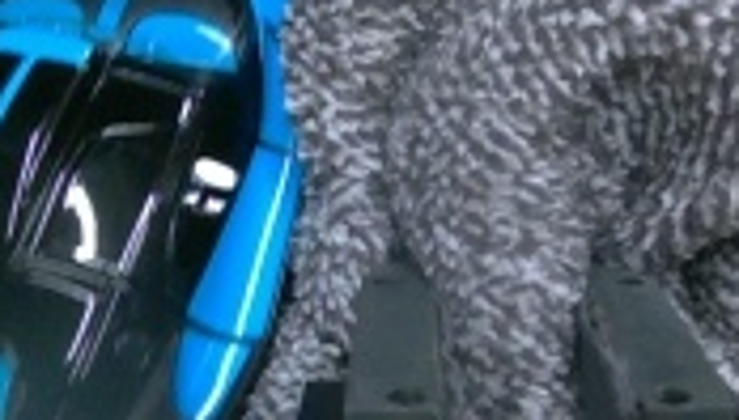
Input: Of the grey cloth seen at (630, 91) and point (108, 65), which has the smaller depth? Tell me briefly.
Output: the grey cloth seen at (630, 91)
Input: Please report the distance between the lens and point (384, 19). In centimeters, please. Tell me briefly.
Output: Depth: 9.2 cm.
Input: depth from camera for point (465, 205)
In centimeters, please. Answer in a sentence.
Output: The camera is 8.3 cm from point (465, 205).
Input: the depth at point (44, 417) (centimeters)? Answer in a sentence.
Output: The depth is 8.7 cm.
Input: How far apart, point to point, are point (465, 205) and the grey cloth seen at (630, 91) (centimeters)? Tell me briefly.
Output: Around 1.8 cm.
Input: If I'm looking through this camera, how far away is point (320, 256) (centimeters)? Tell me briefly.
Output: 9.3 cm, roughly.
